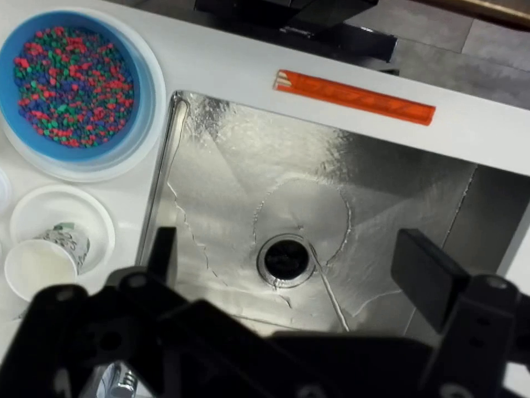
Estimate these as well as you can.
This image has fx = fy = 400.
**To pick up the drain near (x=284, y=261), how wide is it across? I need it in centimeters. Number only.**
11.0

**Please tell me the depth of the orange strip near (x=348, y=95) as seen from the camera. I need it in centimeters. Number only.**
55.7

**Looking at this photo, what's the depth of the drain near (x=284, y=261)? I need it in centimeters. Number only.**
80.3

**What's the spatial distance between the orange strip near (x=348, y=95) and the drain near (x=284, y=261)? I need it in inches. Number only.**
14.3

